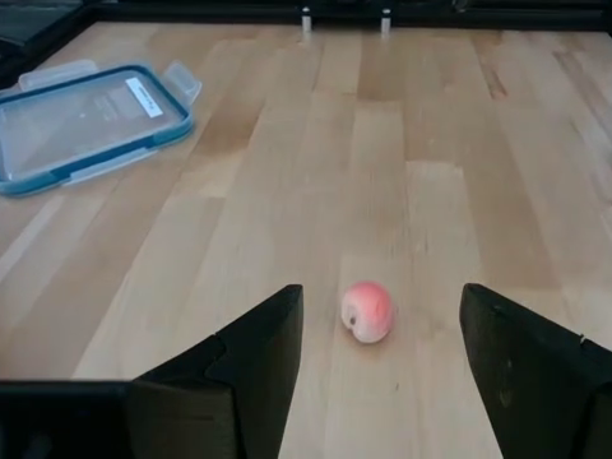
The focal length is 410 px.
Guess how far the pink peach at <366, 313> is from the lens. Give it in millimeters.
Answer: 221mm
From the camera, how far is the surface at <607, 281> (millimeters)?
Answer: 248mm
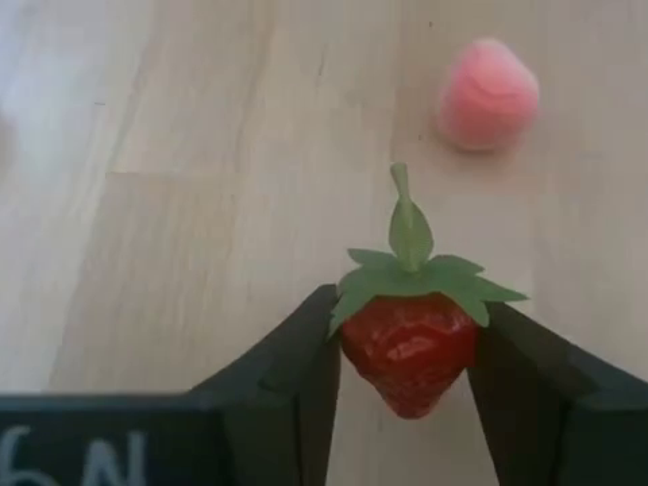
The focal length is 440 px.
Guess how far the strawberry at <408, 340> is from the lens. Give it in millimeters.
Answer: 81mm
From the camera, how far is the surface at <139, 339> (millimeters)?
Answer: 141mm
